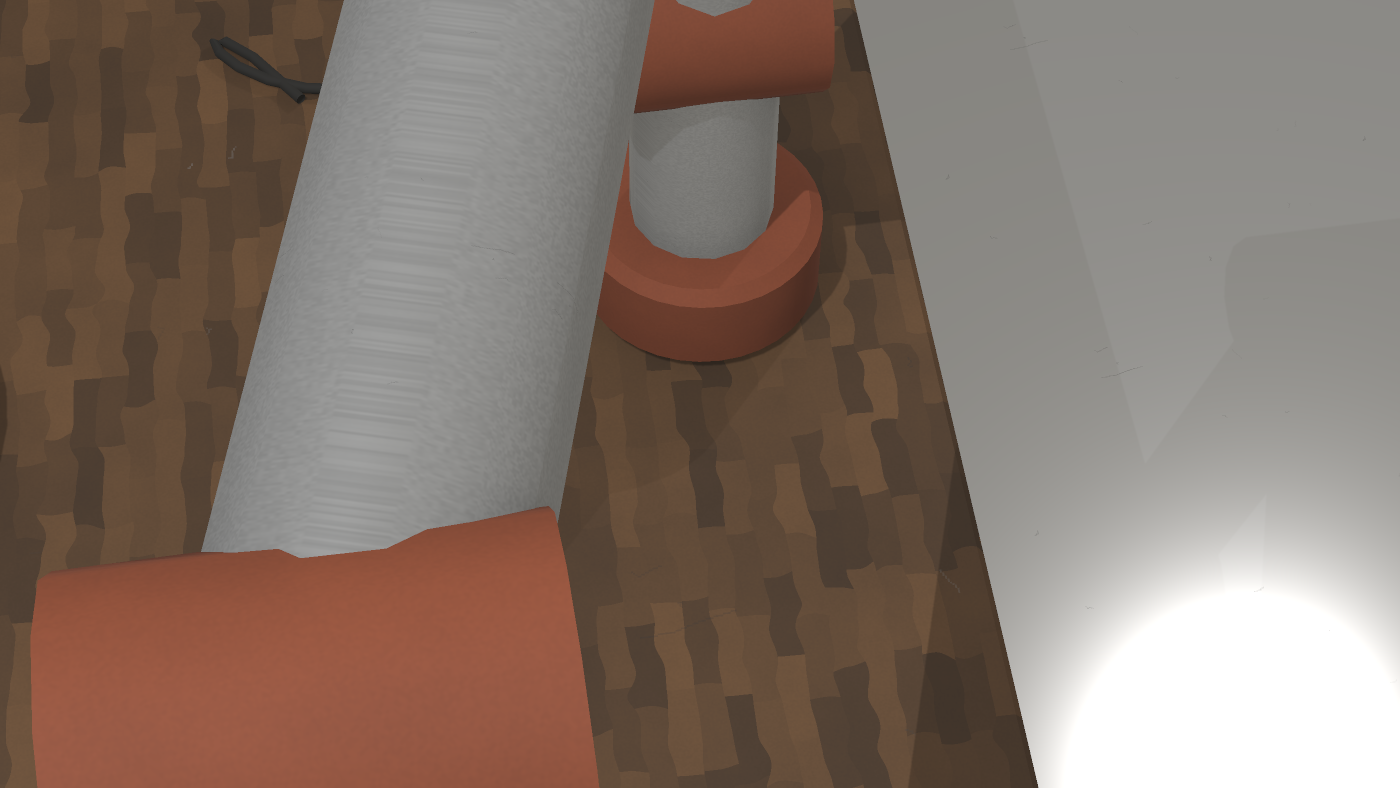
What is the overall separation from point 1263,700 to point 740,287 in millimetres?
1021

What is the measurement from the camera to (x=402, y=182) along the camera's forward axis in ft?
1.131

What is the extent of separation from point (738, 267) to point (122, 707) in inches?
20.29

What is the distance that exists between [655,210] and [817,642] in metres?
0.139

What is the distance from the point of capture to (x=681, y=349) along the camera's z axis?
32.17 inches

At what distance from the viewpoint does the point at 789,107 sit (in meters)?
0.891

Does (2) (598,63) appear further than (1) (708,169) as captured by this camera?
No

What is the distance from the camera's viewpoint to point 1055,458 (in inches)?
72.50

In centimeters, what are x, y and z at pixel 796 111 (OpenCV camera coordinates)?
(3.3, -9.5, 89.0)

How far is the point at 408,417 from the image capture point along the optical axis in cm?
32.7

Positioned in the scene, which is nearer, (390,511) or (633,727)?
(390,511)

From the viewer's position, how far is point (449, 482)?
32.6cm

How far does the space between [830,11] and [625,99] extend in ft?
1.185

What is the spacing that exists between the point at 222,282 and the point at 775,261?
180 millimetres

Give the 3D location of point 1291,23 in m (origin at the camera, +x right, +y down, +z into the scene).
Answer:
(0.471, -0.295, 2.097)

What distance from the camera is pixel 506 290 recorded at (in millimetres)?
341

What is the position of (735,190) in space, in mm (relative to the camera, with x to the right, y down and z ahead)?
(11, -61, 784)

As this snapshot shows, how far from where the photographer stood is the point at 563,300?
349 millimetres

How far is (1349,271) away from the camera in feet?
6.385

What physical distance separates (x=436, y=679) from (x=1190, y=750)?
1.459 meters

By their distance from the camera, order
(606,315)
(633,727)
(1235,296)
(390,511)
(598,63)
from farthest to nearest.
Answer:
1. (1235,296)
2. (606,315)
3. (633,727)
4. (598,63)
5. (390,511)

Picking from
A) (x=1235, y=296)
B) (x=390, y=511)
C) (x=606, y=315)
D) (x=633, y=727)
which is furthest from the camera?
(x=1235, y=296)
